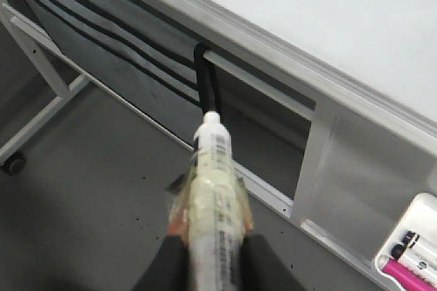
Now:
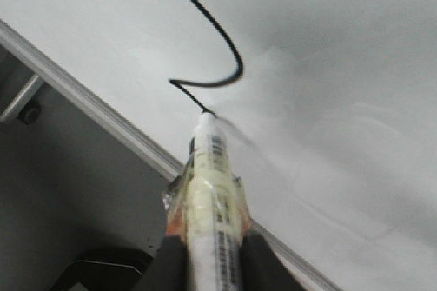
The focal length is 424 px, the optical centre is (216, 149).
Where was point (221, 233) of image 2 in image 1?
moved
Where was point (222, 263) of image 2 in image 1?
moved
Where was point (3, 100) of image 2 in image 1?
out of view
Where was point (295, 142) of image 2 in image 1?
out of view
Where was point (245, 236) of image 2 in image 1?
on the gripper
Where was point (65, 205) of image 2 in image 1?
[37, 256]
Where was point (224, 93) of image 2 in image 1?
out of view
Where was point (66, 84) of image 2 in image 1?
out of view
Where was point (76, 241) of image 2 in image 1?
out of view
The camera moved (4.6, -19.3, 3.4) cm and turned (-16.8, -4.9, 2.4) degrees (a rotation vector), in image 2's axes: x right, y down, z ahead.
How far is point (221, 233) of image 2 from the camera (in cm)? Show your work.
Same point in image 1: it moved, so can't triangulate
Estimated depth: about 10.7 cm
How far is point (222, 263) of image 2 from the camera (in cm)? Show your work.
Same point in image 1: it moved, so can't triangulate
Estimated depth: about 9.8 cm
